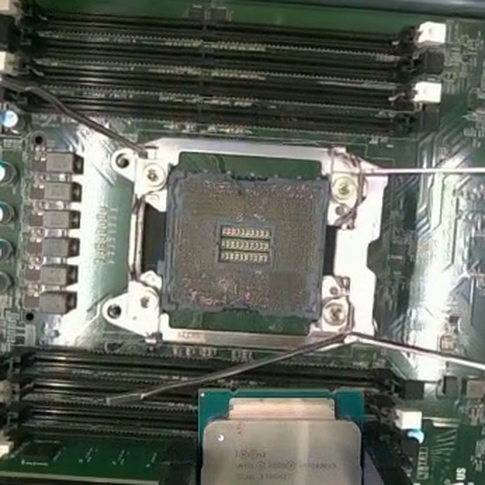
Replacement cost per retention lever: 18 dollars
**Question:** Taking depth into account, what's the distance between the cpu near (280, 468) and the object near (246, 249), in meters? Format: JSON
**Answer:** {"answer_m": 0.085}

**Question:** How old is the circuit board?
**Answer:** Can't tell from the photo.

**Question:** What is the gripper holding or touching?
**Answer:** No gripper fingers can be seen, so I can't tell whether it is holding anything.

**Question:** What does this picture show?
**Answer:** It shows a green computer motherboard with an open processor socket, long memory slots on two sides of it, and a processor chip at the bottom of the view.

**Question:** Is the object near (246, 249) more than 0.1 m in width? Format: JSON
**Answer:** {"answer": false}

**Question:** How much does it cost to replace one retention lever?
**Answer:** Replacing one retention lever costs 18 dollars.

